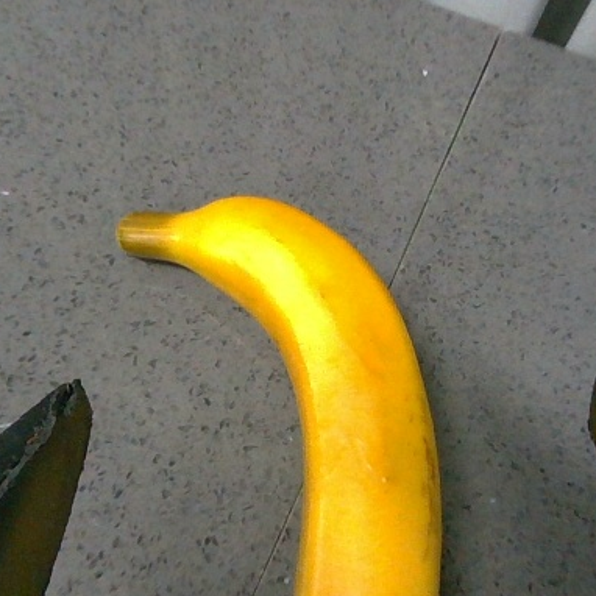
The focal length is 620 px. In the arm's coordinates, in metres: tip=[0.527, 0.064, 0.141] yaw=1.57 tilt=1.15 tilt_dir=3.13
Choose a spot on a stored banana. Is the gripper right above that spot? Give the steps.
Stored banana: pixel (372, 532)
Going straight down, the gripper lands at: (282, 534)
Gap right in the image ≈ 0.020 m
Gap up in the image ≈ -0.007 m
Image right, in the arm's axes = (cos(yaw), sin(yaw)) = (cos(1.57), sin(1.57)) = (0.001, 1.000)
Image up, in the arm's axes = (-sin(yaw), cos(yaw)) = (-1.000, 0.001)
Move = gap right × image right + gap up × image up = 0.020 × (0.001, 1.000) + (-0.007) × (-1.000, 0.001) = (0.007, 0.020) m
Target = tip + move = (0.527, 0.064) + (0.007, 0.020) = (0.534, 0.084) m
Length of the move = √(0.007² + 0.020²) = 0.021 m
Lined up (within 0.02 m)? 0.021 ≥ 0.02, so no
